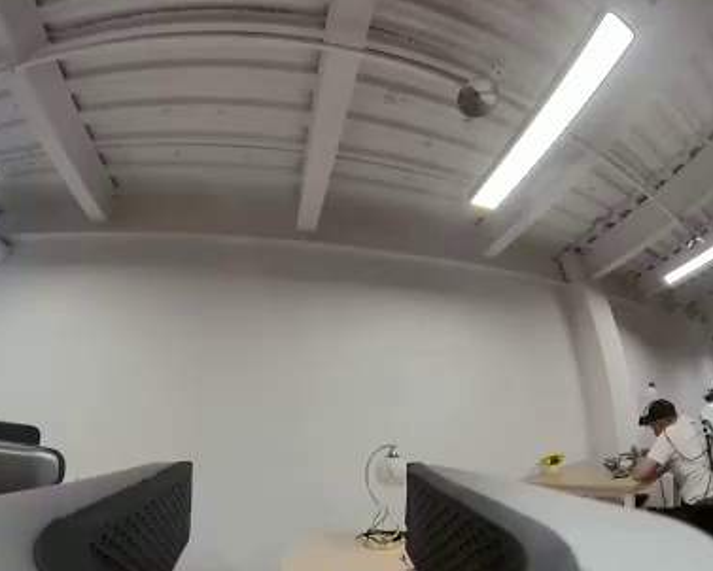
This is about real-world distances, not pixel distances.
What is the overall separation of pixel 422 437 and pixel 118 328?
2258 millimetres

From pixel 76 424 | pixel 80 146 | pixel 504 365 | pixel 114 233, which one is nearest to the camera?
pixel 76 424

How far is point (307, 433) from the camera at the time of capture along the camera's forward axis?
5.320ft

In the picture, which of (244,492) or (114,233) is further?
(114,233)

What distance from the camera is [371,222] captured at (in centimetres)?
245.1

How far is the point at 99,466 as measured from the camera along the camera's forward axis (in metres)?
1.069

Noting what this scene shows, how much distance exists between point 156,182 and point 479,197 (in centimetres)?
228.9

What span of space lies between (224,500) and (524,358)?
2.715 meters

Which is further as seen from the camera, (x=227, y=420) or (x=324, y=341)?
(x=324, y=341)

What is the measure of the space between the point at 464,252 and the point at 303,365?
71.31 inches

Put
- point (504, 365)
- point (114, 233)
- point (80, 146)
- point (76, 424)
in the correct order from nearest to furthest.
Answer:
point (76, 424) → point (80, 146) → point (114, 233) → point (504, 365)

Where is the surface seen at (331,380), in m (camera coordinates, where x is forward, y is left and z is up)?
(1.834, 0.152, -0.636)

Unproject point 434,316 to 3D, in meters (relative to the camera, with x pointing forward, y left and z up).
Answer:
(2.360, -0.640, -0.248)

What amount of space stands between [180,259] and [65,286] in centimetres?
94.2

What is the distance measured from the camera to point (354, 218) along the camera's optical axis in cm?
240.9

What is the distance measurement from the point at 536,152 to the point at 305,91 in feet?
4.243

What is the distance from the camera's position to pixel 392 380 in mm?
1980

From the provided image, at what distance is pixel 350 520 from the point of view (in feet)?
4.782

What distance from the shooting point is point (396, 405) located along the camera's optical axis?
1.908 meters

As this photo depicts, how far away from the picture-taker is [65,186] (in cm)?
159.6

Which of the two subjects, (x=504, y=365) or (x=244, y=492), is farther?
(x=504, y=365)

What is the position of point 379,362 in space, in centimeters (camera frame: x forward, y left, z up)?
(201.2, -17.2, -54.3)

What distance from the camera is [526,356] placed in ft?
8.362
